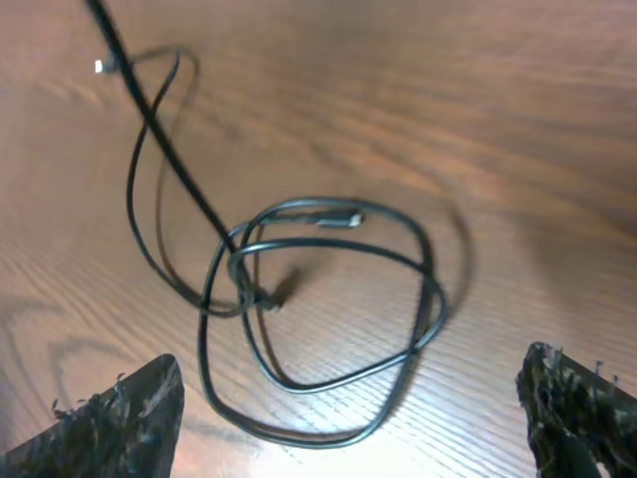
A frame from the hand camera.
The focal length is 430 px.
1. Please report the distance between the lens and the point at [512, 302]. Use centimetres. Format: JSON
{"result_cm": 21.4}
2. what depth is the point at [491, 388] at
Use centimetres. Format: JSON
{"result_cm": 21.0}
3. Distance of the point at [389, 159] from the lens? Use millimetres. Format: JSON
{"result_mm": 262}
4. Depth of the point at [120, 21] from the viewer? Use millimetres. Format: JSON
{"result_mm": 427}
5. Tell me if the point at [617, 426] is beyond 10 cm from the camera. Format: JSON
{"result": false}
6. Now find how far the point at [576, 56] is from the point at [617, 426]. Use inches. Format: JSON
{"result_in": 8.9}
